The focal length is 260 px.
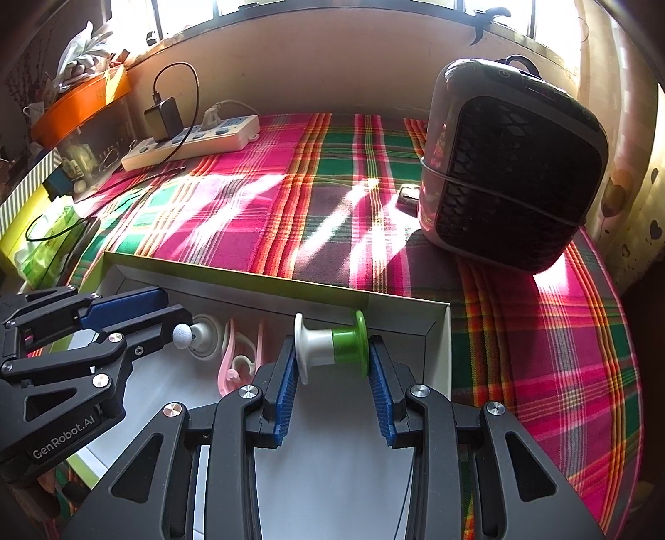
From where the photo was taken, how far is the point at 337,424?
0.11 meters

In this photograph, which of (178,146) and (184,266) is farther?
(178,146)

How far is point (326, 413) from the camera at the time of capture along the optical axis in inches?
4.51

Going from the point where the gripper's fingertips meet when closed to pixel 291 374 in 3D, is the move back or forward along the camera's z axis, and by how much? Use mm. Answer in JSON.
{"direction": "back", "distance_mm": 34}

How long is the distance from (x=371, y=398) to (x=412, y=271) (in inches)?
3.41

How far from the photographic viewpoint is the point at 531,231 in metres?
0.12

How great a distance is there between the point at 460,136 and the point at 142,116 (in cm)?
63.6

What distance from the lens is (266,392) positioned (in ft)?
0.26

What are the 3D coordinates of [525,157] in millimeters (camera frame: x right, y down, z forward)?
(100, -62, 91)

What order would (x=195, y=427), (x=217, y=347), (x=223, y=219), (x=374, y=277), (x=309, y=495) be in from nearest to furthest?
(x=195, y=427) < (x=309, y=495) < (x=217, y=347) < (x=374, y=277) < (x=223, y=219)

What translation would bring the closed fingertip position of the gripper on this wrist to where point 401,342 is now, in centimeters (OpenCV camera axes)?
(3.8, -0.1, 0.4)

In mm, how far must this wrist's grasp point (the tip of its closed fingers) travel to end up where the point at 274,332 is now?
35

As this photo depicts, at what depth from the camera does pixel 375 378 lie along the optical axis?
96 mm

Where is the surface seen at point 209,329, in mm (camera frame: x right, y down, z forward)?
(-65, 27, 124)

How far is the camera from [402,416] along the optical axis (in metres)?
0.07

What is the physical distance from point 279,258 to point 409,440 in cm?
14.1

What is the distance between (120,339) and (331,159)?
0.25 metres

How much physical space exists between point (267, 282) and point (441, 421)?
0.10m

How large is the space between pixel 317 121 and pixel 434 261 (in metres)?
0.29

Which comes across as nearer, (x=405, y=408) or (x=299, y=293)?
(x=405, y=408)

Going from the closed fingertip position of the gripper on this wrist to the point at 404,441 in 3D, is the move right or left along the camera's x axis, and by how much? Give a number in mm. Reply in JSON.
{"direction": "right", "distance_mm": 22}

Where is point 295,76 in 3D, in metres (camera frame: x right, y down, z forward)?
(-0.060, -0.346, 0.334)

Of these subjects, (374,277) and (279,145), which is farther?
(279,145)

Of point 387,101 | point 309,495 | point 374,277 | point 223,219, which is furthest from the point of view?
point 387,101

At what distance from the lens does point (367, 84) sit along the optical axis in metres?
0.33

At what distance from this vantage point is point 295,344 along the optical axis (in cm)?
10.2

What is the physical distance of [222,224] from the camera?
0.20 metres
